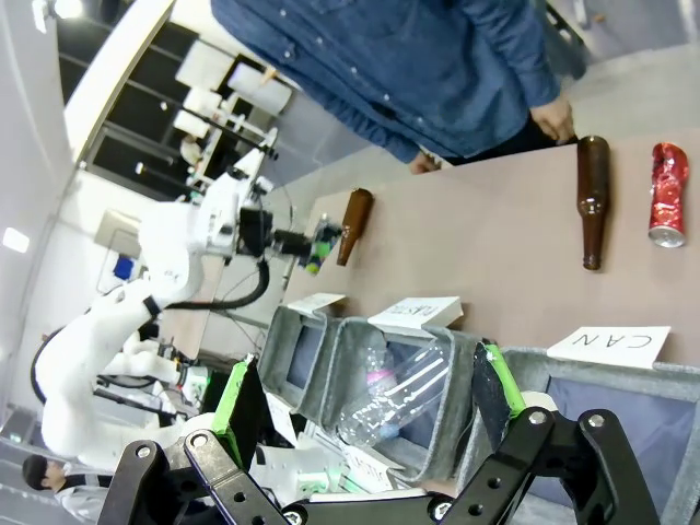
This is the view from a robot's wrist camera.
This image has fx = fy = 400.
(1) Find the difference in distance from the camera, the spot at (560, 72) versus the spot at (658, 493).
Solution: 133.4 centimeters
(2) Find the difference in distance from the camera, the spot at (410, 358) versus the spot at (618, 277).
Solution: 22.8 centimeters
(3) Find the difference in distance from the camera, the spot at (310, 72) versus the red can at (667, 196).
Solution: 32.6 centimeters
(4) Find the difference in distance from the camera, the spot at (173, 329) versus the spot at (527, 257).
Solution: 160.8 centimeters
